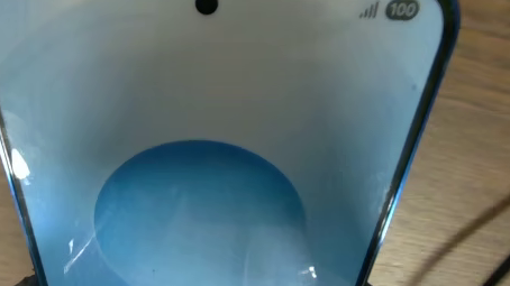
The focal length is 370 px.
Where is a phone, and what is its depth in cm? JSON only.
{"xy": [209, 94], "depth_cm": 6.1}
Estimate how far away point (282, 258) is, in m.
0.076
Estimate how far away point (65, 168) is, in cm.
6.8
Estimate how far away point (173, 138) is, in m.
0.065
